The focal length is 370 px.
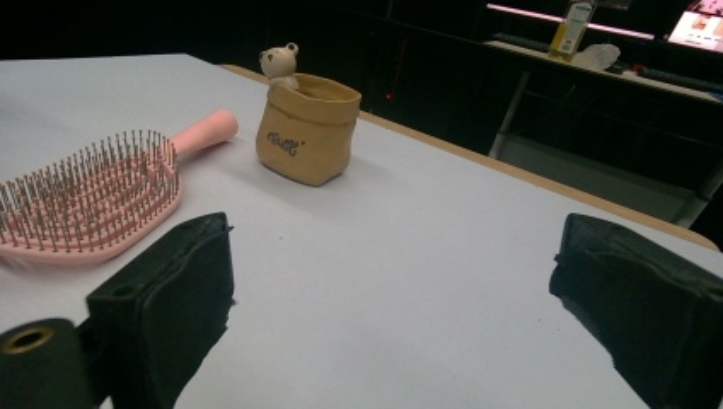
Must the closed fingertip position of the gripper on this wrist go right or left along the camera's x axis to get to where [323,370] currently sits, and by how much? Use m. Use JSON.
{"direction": "left", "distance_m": 0.027}

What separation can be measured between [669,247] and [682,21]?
1326 mm

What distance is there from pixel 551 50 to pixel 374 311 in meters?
1.250

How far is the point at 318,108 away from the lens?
0.942 ft

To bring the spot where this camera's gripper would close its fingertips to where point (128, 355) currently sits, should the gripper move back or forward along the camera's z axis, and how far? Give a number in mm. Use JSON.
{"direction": "back", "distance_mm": 55}

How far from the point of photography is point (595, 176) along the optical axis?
1.544 m

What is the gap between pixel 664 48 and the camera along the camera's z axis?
1270mm

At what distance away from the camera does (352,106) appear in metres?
0.301

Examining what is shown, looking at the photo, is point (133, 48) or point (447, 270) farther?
point (133, 48)

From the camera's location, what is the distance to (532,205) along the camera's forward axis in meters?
0.381

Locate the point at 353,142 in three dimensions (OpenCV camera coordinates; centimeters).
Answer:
(-0.8, -7.3, 43.6)

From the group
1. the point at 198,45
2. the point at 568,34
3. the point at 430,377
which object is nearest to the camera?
the point at 430,377

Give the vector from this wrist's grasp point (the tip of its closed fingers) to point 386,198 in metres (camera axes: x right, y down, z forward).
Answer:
(0.014, -0.012, 0.220)

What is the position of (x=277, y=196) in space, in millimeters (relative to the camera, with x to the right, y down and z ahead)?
(-67, -6, 299)

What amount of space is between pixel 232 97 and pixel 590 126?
153.4 cm

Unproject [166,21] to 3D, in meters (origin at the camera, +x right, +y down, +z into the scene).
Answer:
(-0.660, -0.623, 1.250)

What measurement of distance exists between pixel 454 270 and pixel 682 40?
5.015 feet

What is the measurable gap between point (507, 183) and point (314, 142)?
23.5 cm

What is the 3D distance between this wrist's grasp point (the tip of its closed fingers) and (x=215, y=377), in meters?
0.112

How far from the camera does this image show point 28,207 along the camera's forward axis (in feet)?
0.701

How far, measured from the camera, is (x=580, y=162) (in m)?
1.560

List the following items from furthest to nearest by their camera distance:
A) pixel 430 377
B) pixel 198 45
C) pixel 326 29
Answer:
pixel 326 29
pixel 198 45
pixel 430 377

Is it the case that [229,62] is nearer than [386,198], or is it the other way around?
[386,198]

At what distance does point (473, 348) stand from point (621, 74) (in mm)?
1270

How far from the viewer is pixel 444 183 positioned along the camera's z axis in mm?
385

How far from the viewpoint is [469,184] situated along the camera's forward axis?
1.286 ft
